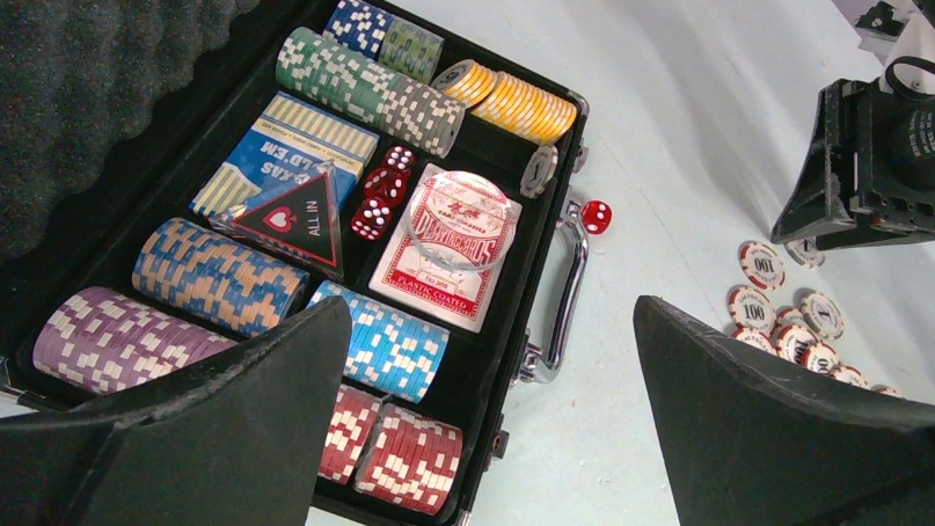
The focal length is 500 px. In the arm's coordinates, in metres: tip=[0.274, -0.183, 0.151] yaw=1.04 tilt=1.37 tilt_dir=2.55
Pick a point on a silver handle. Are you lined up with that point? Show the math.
Silver handle: at (568, 283)
Spot straight below the gripper: (428, 380)
Error right in the image ≈ 0.092 m
Error up in the image ≈ 0.075 m
Image right, in the arm's axes = (cos(yaw), sin(yaw)) = (cos(1.04), sin(1.04)) = (0.506, 0.862)
Image up, in the arm's axes = (-sin(yaw), cos(yaw)) = (-0.862, 0.506)
Move = error right × image right + error up × image up = 0.092 × (0.506, 0.862) + 0.075 × (-0.862, 0.506) = (-0.018, 0.117) m
Target = tip + move = (0.274, -0.183) + (-0.018, 0.117) = (0.256, -0.066) m
Distance to move = √((-0.018)² + 0.117²) = 0.118 m
Lined up (within 0.02 m)? 0.118 ≥ 0.02, so no
